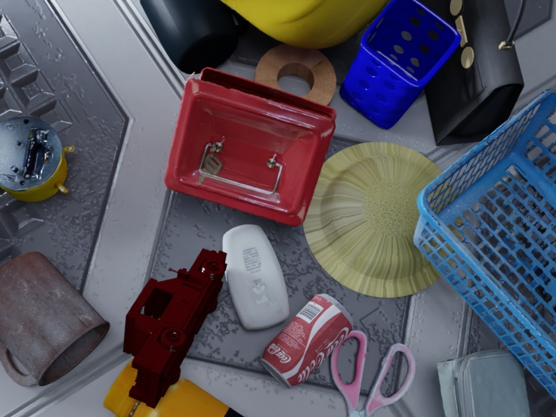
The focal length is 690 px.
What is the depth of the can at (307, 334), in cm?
72.3
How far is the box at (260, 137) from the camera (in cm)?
74.0
